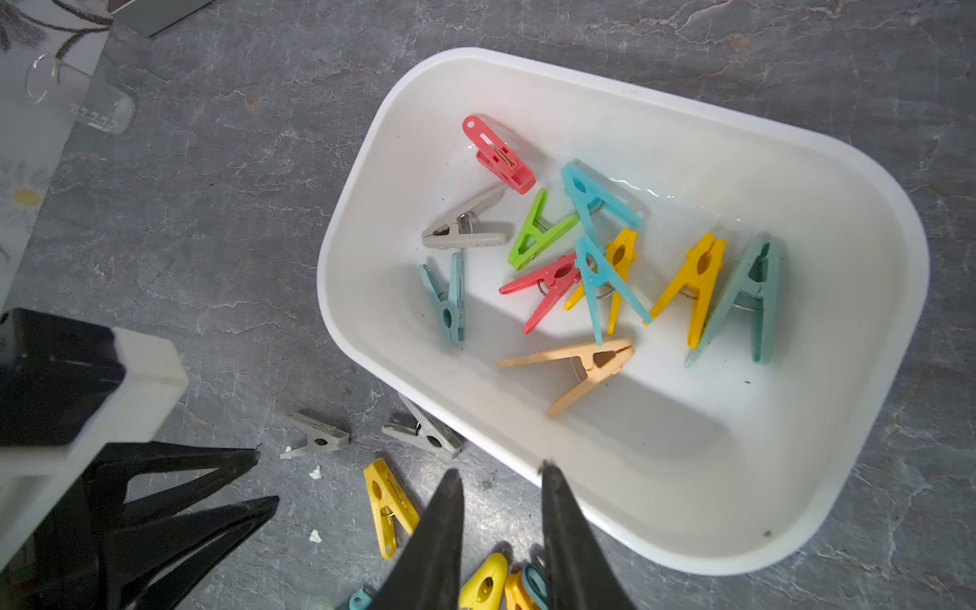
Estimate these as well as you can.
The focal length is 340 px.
Q: Printing this photo line by line beginning at the top, would the white clothespin at (428, 435) start printing later than the light-blue clothespin at (750, 291)?
A: yes
Q: Would a gripper starting at the right edge of the image have more or less risk of hitting the light-blue clothespin at (750, 291) than one at the left edge?
A: more
Q: Suppose this picture is shown in a mirrored, selfie-style preview. Does the light-blue clothespin at (750, 291) appear on the left or right side of the white clothespin at (428, 435)?
A: left
Q: If you had to point to where the white plastic storage box at (706, 458) is, would you point right or left of centre?
A: right
